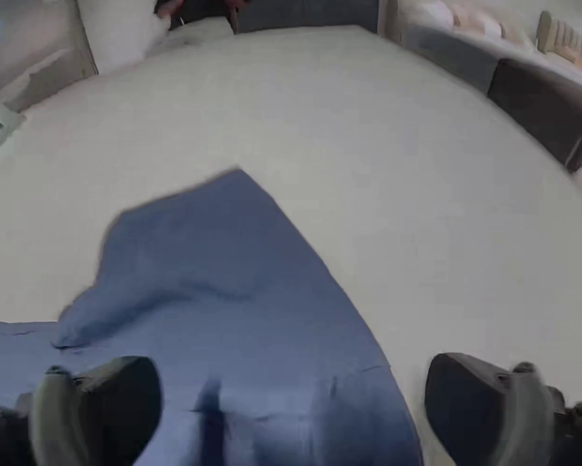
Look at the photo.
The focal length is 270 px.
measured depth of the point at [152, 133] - 34.3 cm.
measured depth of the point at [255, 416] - 12.6 cm.
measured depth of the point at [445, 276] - 17.7 cm.
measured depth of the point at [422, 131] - 30.6 cm.
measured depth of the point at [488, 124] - 32.9 cm.
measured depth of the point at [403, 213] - 21.8 cm.
